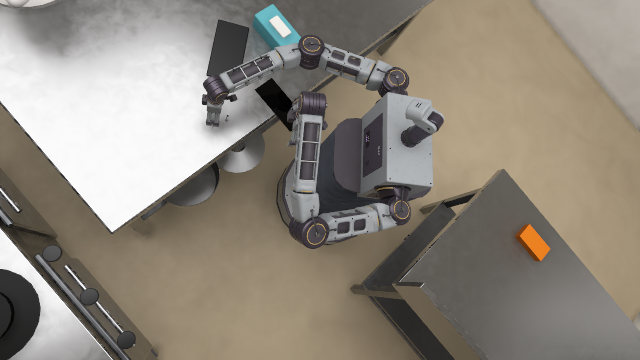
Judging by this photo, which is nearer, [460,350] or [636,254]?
[460,350]

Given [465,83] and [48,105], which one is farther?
[465,83]

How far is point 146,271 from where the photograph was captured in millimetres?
2289

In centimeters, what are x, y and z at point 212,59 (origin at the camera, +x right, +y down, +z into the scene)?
(-46.1, -51.6, 175.7)

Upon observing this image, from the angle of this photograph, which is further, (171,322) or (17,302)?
(171,322)

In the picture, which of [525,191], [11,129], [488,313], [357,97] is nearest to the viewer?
[488,313]

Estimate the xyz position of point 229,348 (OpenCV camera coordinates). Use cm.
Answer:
(-51.2, 95.4, 232.1)

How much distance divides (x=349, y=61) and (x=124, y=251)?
1.627 metres

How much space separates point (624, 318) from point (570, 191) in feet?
4.620

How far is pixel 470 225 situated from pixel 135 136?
152.9 centimetres

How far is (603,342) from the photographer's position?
2014 millimetres

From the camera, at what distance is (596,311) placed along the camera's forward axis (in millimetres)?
2043

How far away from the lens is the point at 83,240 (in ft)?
7.337

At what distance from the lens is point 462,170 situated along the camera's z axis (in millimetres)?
3025

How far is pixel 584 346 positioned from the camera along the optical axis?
77.88 inches

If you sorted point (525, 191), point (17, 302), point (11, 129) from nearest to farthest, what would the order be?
point (17, 302), point (11, 129), point (525, 191)

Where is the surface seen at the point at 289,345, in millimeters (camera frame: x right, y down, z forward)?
(-180, 974, 2415)

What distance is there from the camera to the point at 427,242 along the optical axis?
2.480 meters

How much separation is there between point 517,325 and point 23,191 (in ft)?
8.543

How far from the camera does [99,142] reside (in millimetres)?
1571

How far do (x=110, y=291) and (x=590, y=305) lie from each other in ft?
8.156

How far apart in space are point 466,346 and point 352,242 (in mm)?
1150

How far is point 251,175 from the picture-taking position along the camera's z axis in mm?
2575
